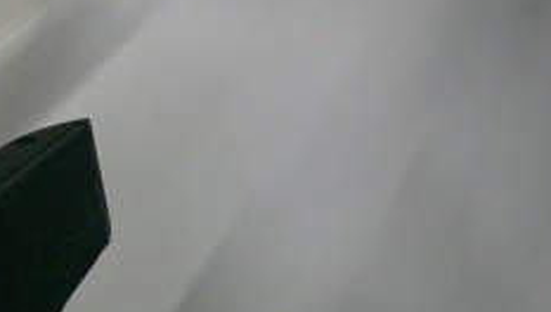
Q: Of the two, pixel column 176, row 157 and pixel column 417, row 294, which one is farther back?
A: pixel column 176, row 157
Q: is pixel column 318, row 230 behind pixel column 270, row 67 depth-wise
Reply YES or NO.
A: NO
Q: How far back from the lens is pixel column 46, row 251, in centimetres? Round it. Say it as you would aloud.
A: seven centimetres
